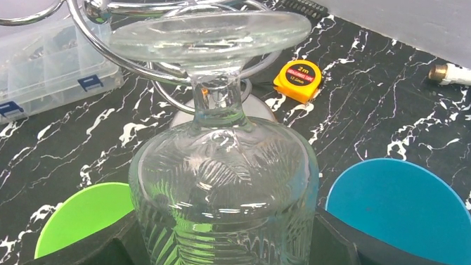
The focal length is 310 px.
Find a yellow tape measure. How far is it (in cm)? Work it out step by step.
Location: (297, 81)
Endpoints: (281, 69), (317, 88)
Size in pixels = √((317 − 281)² + (88 − 69)²) = 41 px
True size ≈ 5.7 cm
Depth = focal length × true size / size in pixels = 310 × 5.7 / 41 = 43.1 cm
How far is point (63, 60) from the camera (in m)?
0.44
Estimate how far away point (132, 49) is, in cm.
9.5
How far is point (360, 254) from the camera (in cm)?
8.6
